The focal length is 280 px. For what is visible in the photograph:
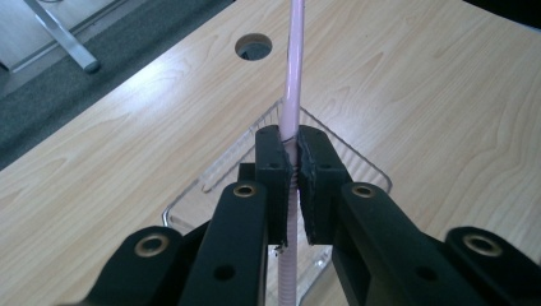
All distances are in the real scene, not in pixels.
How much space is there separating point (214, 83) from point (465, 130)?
28.8 centimetres

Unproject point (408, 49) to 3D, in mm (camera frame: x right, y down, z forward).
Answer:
(175, -132, 348)

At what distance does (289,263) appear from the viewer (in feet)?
0.338

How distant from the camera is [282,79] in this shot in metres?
0.338

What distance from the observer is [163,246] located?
0.061 m

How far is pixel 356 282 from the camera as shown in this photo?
2.80 inches

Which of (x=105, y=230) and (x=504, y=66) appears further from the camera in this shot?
(x=504, y=66)

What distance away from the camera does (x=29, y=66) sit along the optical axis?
1.206 meters

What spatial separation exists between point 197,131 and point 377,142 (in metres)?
0.198

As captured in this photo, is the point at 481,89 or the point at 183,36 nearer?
the point at 481,89

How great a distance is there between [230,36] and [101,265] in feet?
1.005

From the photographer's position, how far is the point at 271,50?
37.1 centimetres

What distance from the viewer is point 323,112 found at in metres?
0.314

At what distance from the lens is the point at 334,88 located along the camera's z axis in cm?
32.8

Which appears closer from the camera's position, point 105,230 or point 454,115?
point 105,230

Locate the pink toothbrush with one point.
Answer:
[294,77]

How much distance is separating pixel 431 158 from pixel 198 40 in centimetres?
32.1

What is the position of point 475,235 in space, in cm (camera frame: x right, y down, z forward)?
(4.6, 1.9, 6.2)
